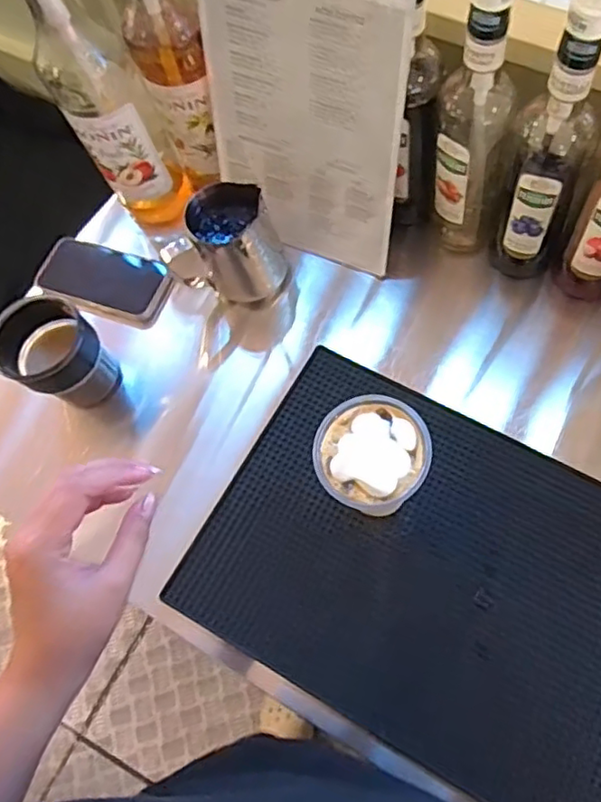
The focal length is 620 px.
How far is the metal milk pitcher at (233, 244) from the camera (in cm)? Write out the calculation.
Opposite edges: (159, 253), (286, 254)
True size ≈ 13.7 cm
Apparent size = sqrt((286 - 159)^2 + (254 - 253)^2) = 127 px
Depth = focal length * true size / apparent size = 620 * 13.7 / 127 = 66.9 cm
